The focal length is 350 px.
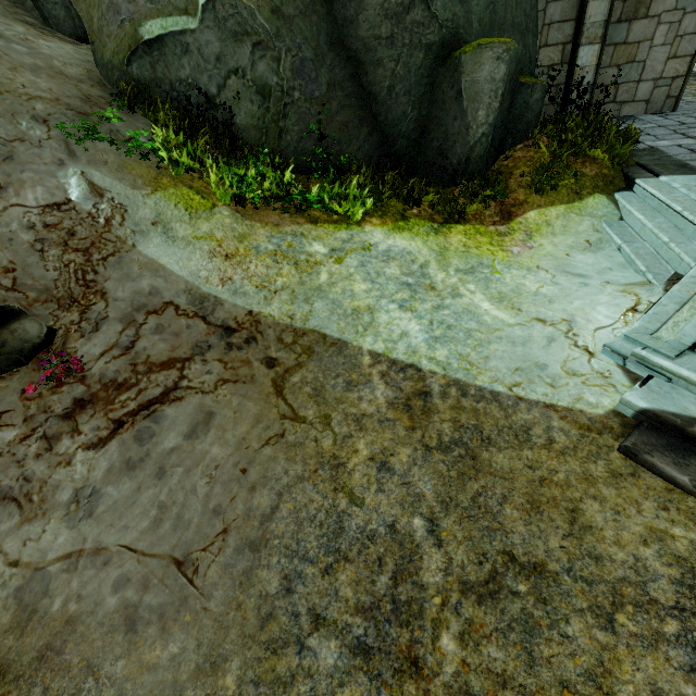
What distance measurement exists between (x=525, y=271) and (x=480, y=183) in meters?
2.59

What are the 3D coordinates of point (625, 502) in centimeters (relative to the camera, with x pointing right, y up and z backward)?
(238, -133, -298)

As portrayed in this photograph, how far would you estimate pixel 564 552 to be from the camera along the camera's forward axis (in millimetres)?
2818

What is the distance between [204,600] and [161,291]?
364cm

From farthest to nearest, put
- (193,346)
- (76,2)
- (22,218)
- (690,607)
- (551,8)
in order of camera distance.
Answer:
(551,8) > (76,2) > (22,218) > (193,346) > (690,607)

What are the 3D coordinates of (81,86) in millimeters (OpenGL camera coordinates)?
(-4921, 4821, -6414)

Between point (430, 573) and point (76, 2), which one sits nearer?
point (430, 573)

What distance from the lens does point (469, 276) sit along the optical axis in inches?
213

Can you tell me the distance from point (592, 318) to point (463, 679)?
4.02 meters

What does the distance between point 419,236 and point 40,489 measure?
6.09 m

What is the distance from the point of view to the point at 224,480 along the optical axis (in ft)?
11.8

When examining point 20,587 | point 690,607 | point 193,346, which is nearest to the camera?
point 690,607

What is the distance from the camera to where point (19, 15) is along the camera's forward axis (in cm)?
761

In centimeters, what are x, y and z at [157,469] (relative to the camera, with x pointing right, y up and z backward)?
(-197, -125, -359)

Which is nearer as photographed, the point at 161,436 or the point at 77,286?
the point at 161,436

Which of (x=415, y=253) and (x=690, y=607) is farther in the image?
(x=415, y=253)

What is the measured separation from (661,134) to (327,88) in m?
7.55

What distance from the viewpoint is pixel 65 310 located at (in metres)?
4.38

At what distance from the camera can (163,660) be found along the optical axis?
2.73 metres

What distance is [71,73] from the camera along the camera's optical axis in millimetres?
6508

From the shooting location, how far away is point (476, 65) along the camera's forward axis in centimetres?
616

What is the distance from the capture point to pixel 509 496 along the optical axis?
3.21m

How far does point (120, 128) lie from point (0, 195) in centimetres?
233
